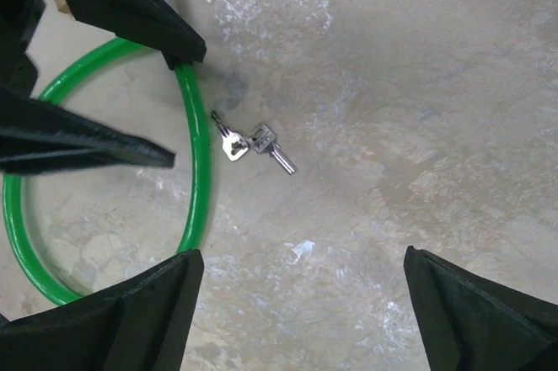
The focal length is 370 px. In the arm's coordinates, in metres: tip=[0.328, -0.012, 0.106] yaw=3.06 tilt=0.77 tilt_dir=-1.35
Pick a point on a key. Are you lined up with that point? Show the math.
Key: pixel (261, 140)
Where the gripper would land if lowered vertically: (345, 226)
Gap right in the picture: about -0.057 m
Gap up in the picture: about 0.059 m
Picture right, in the arm's axes = (cos(yaw), sin(yaw)) = (cos(3.06), sin(3.06)) = (-0.997, 0.082)
Picture up, in the arm's axes = (-sin(yaw), cos(yaw)) = (-0.082, -0.997)
Move = gap right * picture right + gap up * picture up = -0.057 * (-0.997, 0.082) + 0.059 * (-0.082, -0.997) = (0.052, -0.063) m
New position = tip + move = (0.328, -0.012) + (0.052, -0.063) = (0.380, -0.075) m
Distance to move = sqrt(0.052^2 + (-0.063)^2) = 0.082 m
Lined up (within 0.02 m)? 0.082 >= 0.02, so no
